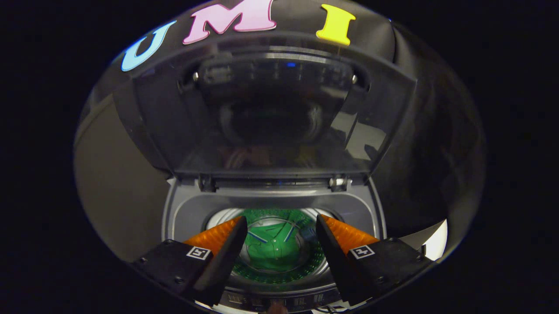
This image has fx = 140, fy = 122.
**Question:** Measure the straight-line distance from the metal drum located at (220, 216) to pixel (325, 189). Roughly is fine. Reply in plain English. Not visible? Then just say can't see it.
**Answer:** About 0.23 metres, straight-line.

**Question:** Has the top-loading washing machine located at (183, 209) got more than 0.46 metres of space between it and the camera? Reply YES or NO. Not visible? Then just say can't see it.
**Answer:** NO

